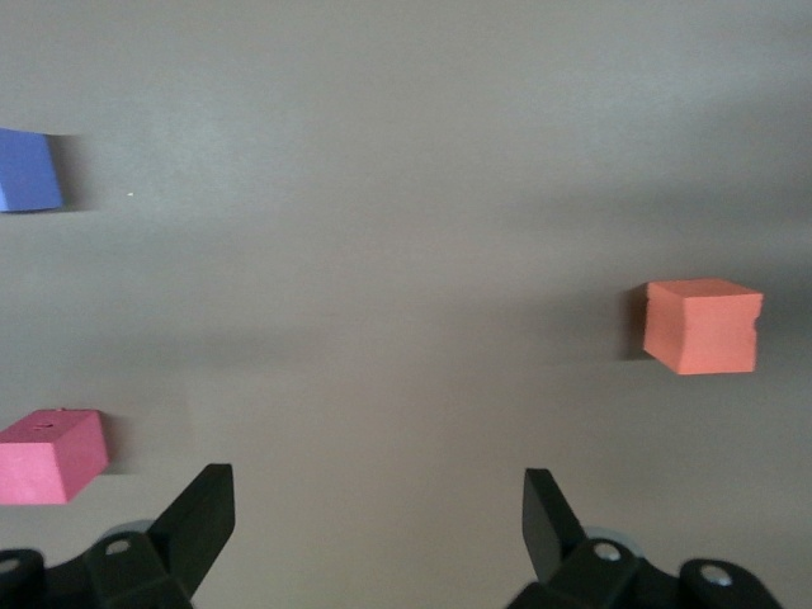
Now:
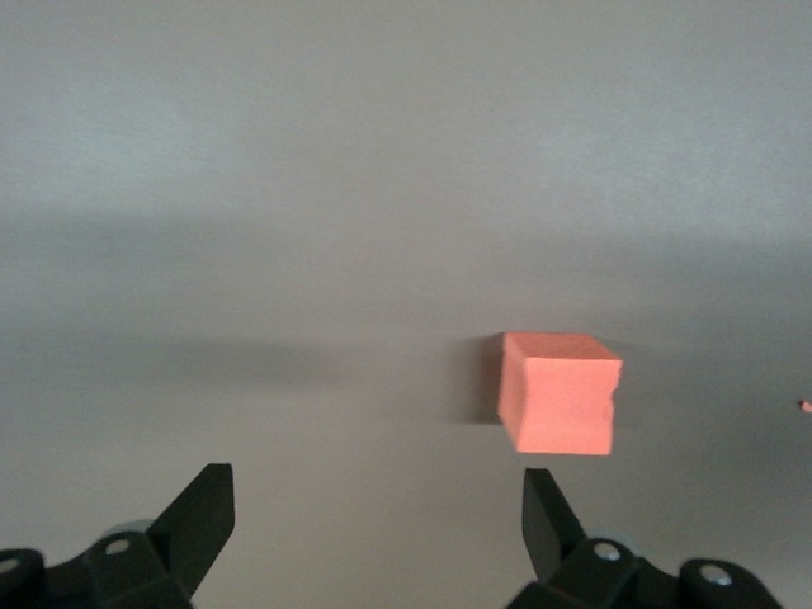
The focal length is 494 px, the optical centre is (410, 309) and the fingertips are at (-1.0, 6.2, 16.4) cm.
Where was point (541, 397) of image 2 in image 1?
[694, 329]
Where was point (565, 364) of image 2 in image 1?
[711, 302]
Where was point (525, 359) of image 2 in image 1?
[682, 300]
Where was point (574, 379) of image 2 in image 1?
[720, 313]
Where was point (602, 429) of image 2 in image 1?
[747, 351]
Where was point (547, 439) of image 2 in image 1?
[702, 363]
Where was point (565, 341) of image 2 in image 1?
[705, 284]
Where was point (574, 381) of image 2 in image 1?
[720, 314]
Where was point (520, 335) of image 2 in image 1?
[663, 283]
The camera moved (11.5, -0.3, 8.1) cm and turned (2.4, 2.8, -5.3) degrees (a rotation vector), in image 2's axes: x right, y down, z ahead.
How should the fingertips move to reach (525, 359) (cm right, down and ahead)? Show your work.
In image 1: (682, 300)
Lens distortion: small
Without the rotation = (682, 300) rotated by (-2.4, -2.8, 5.3) degrees = (650, 344)
Disparity in x = 650 - 525 = 125 px
Pixels from centre = 650 - 410 = 240 px
Depth = (focal length * move right - pixels from centre * move ahead) / disparity = (494 * 11.5 - 240 * 8.1) / 125 = (5681 - 1944) / 125 = 3737 / 125 = 29.9 cm
Right of the camera = (x - centre x) * depth / focal length = (525 - 410) * 29.9 / 494 = 7.0 cm
Down from the camera = (y - centre y) * depth / focal length = (359 - 309) * 29.9 / 494 = 3.0 cm
From the fingertips = (right, down, depth) - fingertips = (7.0, 3.0, 29.9) - (-1.0, 6.2, 16.4) = (8.0, -3.2, 13.5) cm
Between the fingers? no
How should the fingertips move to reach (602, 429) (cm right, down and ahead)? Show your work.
In image 1: (747, 351)
Lens distortion: small
Without the rotation = (747, 351) rotated by (-2.4, -2.8, 5.3) degrees = (708, 399)
Disparity in x = 708 - 602 = 106 px
Pixels from centre = 708 - 410 = 298 px
Depth = (focal length * move right - pixels from centre * move ahead) / disparity = (494 * 11.5 - 298 * 8.1) / 106 = (5681 - 2413.8) / 106 = 3267.2 / 106 = 30.8 cm
Right of the camera = (x - centre x) * depth / focal length = (602 - 410) * 30.8 / 494 = 12.0 cm
Down from the camera = (y - centre y) * depth / focal length = (429 - 309) * 30.8 / 494 = 7.5 cm
From the fingertips = (right, down, depth) - fingertips = (12.0, 7.5, 30.8) - (-1.0, 6.2, 16.4) = (13.0, 1.3, 14.4) cm
Between the fingers? no
